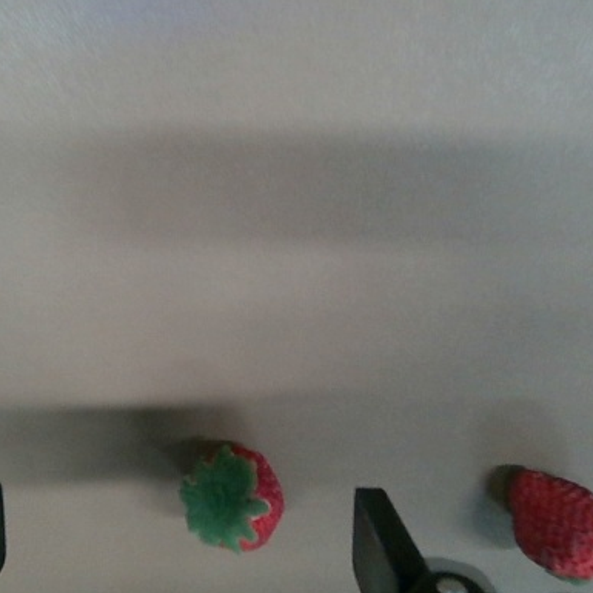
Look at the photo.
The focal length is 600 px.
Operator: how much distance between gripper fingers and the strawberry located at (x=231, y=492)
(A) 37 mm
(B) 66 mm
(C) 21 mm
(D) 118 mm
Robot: (C)
